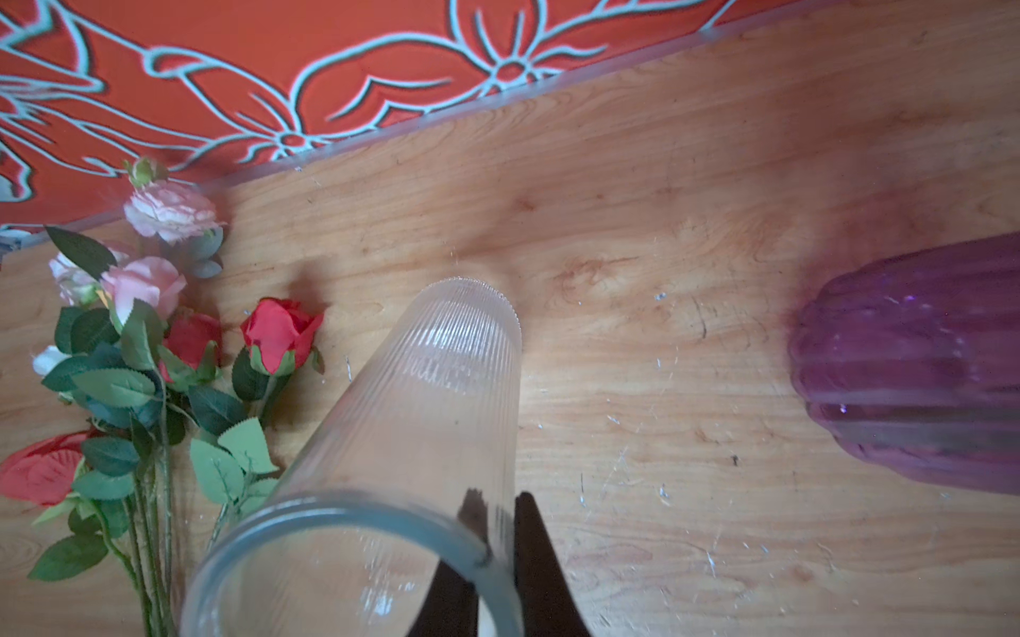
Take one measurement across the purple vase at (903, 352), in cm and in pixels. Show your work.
True size: about 10.0 cm
Opposite edges: (903, 255), (903, 475)
Apparent size = 475 - 255 = 220 px
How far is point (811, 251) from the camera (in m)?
0.227
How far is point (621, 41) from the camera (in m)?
0.289
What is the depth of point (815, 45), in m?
0.247
